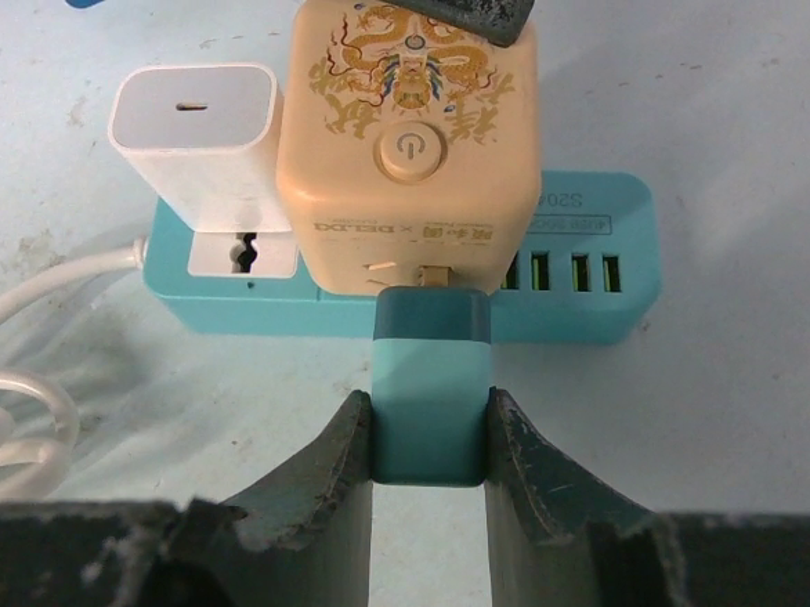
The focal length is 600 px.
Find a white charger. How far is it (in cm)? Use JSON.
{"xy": [194, 130], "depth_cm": 14.8}
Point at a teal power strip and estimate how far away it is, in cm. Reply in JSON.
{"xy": [581, 289], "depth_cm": 17.8}
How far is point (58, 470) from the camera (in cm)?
17.9
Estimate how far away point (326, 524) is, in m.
0.074
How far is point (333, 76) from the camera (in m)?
0.130
